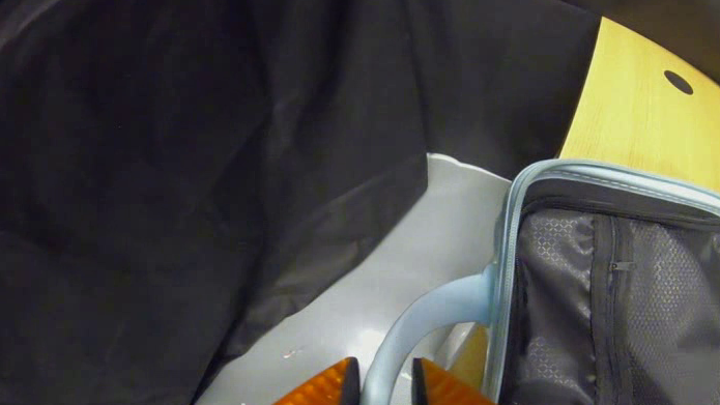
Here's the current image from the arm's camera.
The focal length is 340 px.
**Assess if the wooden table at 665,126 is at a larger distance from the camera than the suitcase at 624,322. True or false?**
True

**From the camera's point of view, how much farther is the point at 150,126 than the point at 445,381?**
7.4 in

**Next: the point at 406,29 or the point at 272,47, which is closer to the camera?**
The point at 272,47

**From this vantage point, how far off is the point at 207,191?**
16.2 in

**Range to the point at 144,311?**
15.6 in

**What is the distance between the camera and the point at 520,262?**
6.2 in

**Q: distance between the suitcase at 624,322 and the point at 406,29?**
24.8 in

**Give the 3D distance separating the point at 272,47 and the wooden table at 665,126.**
18.7 in

